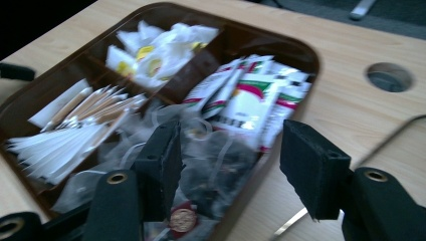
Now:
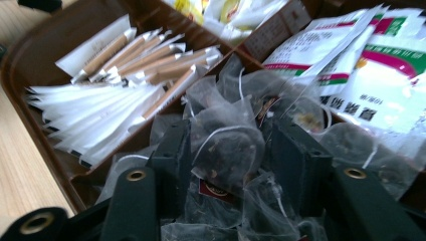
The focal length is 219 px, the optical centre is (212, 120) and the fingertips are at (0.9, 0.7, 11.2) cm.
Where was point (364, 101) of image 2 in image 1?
[239, 116]
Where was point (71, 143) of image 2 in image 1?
[40, 171]
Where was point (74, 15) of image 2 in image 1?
[44, 82]
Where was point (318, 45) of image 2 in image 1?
[213, 84]
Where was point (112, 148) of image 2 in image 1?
[70, 170]
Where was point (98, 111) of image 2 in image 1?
[60, 147]
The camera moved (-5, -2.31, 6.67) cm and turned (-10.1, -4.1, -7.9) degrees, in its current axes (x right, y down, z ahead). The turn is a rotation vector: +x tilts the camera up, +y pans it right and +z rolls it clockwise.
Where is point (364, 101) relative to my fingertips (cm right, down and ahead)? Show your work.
In image 1: (239, 116)
Lens distortion: small
With the camera's turn undone = (239, 116) rotated by (10.1, 4.1, 7.9) degrees = (259, 82)
Shift in x = 259 - 364 = -105 px
Pixels from centre = 259 - 212 = 47 px
Depth = (focal length * move right - pixels from centre * move ahead) / shift = (219 * (-5) - 47 * 6.67) / (-105) = (-1095 - 313.49) / (-105) = -1408.49 / (-105) = 13.4 cm
Right of the camera = (x - centre x) * depth / focal length = (364 - 212) * 13.4 / 219 = 9.3 cm
Down from the camera = (y - centre y) * depth / focal length = (101 - 120) * 13.4 / 219 = -1.2 cm
From the fingertips = (right, down, depth) - fingertips = (9.3, -1.2, 13.4) - (0.9, 0.7, 11.2) = (8.4, -1.9, 2.2) cm
Between the fingers? no
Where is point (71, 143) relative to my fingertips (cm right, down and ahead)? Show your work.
In image 1: (40, 171)
Lens distortion: small
With the camera's turn undone = (40, 171) rotated by (10.1, 4.1, 7.9) degrees = (64, 109)
Shift in y = 109 - 143 = -34 px
Pixels from centre = 109 - 120 = -11 px
Depth = (focal length * move down - pixels from centre * move ahead) / shift = (219 * (-2.31) - (-11) * 6.67) / (-34) = (-505.89 - (-73.37)) / (-34) = -432.52 / (-34) = 12.7 cm
Right of the camera = (x - centre x) * depth / focal length = (71 - 212) * 12.7 / 219 = -8.2 cm
Down from the camera = (y - centre y) * depth / focal length = (143 - 120) * 12.7 / 219 = 1.3 cm
From the fingertips = (right, down, depth) - fingertips = (-8.2, 1.3, 12.7) - (0.9, 0.7, 11.2) = (-9.1, 0.6, 1.5) cm
Between the fingers? no
